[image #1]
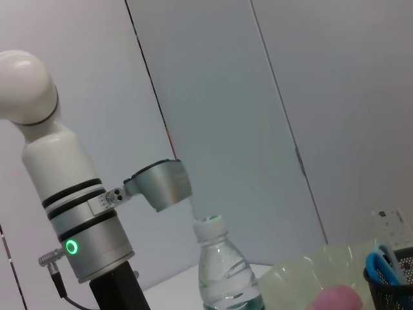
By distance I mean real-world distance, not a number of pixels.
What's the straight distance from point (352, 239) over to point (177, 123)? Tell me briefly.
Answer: I'd say 18.7 inches.
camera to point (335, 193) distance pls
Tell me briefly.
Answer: About 23.3 inches from the camera.
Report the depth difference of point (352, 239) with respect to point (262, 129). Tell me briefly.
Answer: Close to -3.6 inches.
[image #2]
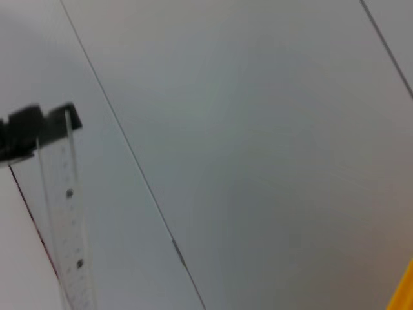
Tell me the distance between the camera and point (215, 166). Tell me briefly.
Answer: It's 21.2 inches away.
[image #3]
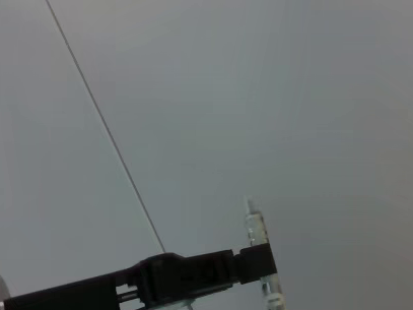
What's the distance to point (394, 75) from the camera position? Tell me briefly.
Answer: Estimated at 18.6 inches.
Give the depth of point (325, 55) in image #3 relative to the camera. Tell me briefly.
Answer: Its depth is about 19.9 inches.
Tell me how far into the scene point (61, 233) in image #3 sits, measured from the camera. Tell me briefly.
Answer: Close to 30.6 inches.
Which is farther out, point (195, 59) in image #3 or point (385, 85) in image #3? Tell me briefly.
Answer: Point (195, 59) in image #3 is farther.
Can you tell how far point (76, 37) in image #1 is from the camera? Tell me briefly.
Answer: Roughly 34.2 inches.
